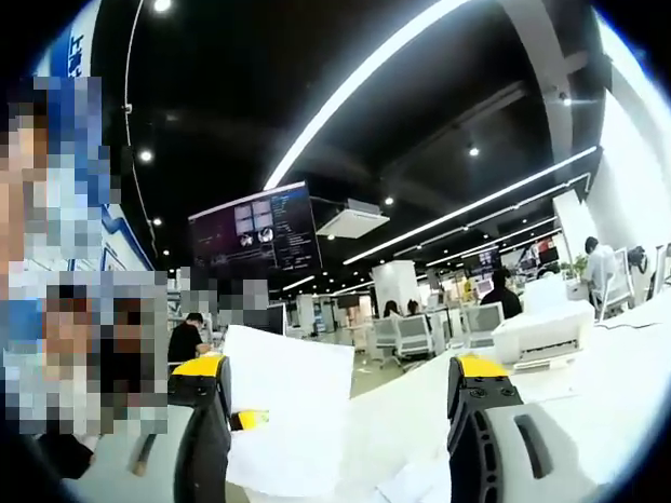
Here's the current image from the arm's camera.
In camera coordinates, the surface at x=391, y=158 has a depth of 2.7 meters.
Taking depth into account, the hanging screen at x=255, y=232 and the surface at x=463, y=137 are 2.9 meters apart.
Of the surface at x=460, y=162 and the surface at x=296, y=78, the camera is closer to the surface at x=296, y=78.
